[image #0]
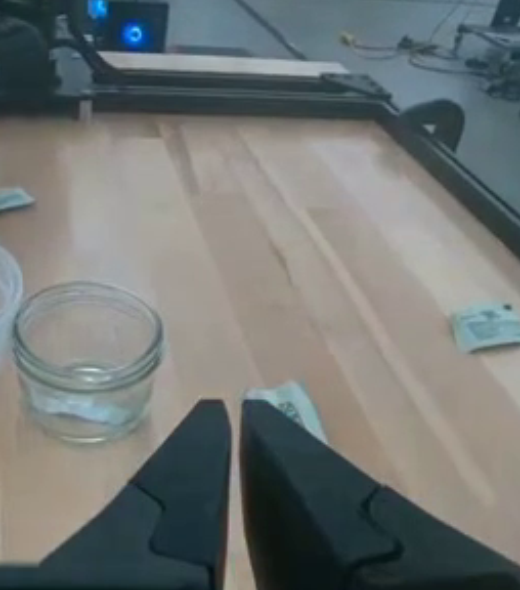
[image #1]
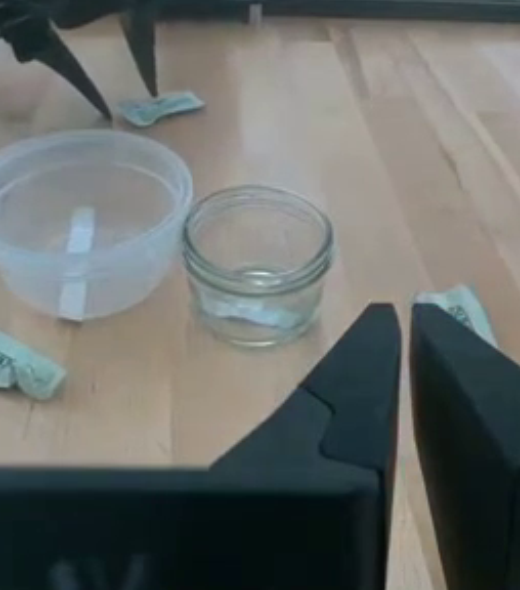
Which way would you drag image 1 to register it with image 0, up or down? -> down
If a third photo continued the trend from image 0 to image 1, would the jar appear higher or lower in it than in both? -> higher
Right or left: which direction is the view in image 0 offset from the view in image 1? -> right
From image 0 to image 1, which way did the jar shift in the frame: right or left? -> right
